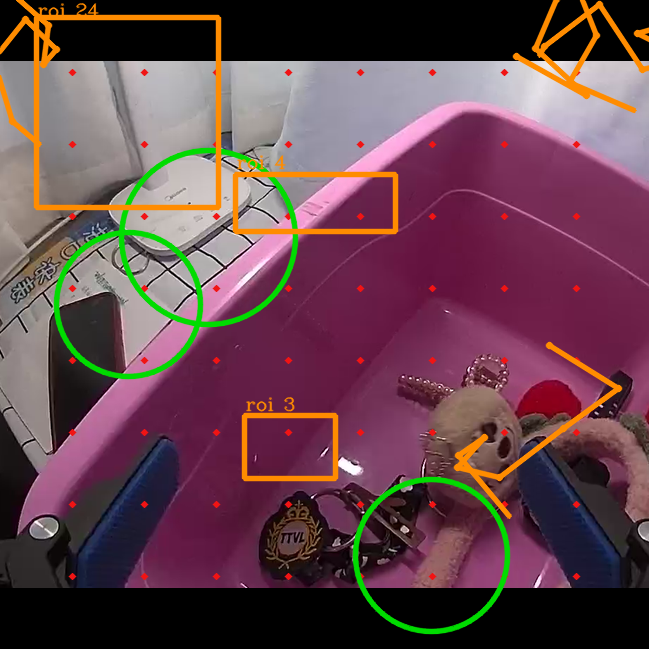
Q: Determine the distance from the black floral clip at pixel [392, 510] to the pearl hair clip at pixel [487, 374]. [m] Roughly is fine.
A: 0.12 meters.
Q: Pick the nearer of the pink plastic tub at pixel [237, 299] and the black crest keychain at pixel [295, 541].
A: The pink plastic tub.
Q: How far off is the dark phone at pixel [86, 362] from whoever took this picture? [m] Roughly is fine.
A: 0.34 meters.
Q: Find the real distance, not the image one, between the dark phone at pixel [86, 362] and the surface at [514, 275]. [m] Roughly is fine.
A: 0.37 meters.
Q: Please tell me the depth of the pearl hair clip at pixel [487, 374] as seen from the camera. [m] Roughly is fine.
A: 0.31 meters.
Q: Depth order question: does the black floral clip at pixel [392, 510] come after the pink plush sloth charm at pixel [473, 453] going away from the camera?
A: Yes.
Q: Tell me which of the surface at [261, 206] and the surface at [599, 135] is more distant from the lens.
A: The surface at [261, 206].
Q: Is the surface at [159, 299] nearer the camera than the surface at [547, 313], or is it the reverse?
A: The surface at [547, 313].
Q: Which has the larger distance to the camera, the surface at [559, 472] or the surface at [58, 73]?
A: The surface at [58, 73].
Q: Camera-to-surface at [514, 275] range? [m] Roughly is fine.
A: 0.32 meters.
